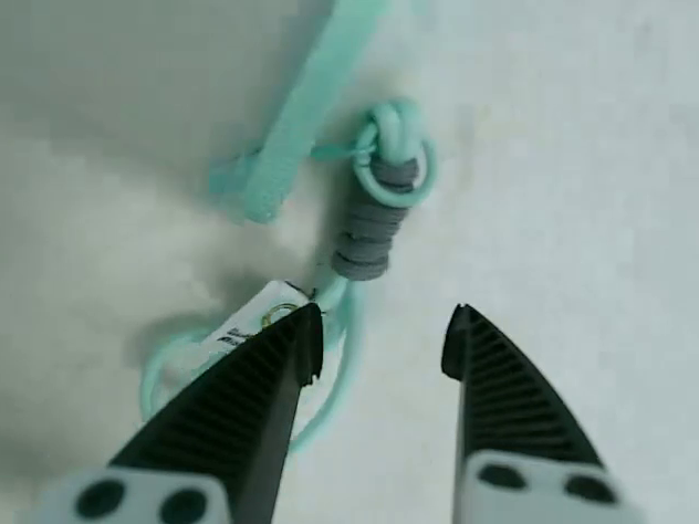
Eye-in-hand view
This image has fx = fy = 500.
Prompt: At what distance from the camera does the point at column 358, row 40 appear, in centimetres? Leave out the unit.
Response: 13.6

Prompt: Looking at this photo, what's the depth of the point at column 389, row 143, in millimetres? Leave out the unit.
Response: 144

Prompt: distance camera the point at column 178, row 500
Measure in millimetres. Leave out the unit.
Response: 74

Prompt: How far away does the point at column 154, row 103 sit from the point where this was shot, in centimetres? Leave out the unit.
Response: 14.6

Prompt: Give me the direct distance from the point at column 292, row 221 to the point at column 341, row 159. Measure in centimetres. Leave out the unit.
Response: 2.5

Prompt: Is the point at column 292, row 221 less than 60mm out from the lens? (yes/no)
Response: no

